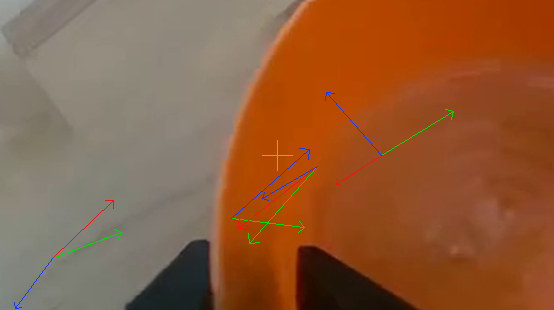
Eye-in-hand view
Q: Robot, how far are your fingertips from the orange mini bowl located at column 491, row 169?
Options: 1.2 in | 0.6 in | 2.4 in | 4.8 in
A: 2.4 in
